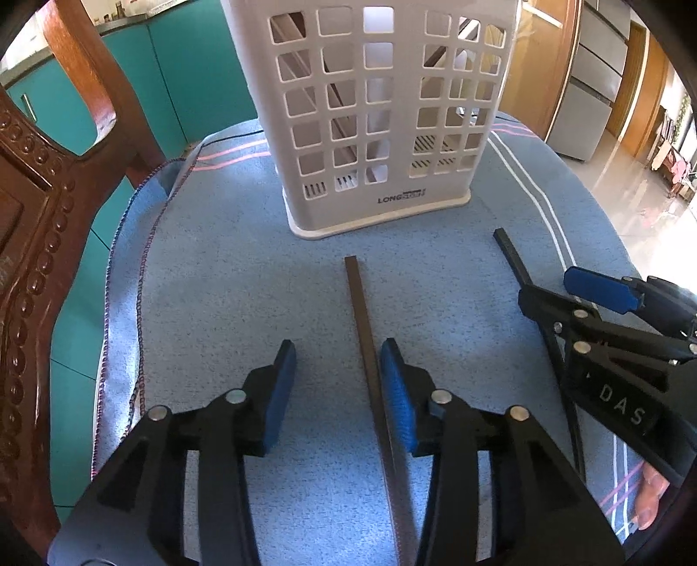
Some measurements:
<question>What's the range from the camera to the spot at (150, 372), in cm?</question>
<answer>11.5</answer>
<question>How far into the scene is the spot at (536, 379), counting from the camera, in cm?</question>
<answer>10.8</answer>
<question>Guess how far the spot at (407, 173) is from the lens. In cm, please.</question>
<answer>14.6</answer>
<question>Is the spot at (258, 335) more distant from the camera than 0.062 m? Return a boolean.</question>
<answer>true</answer>
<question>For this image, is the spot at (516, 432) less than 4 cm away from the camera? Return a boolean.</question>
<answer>false</answer>
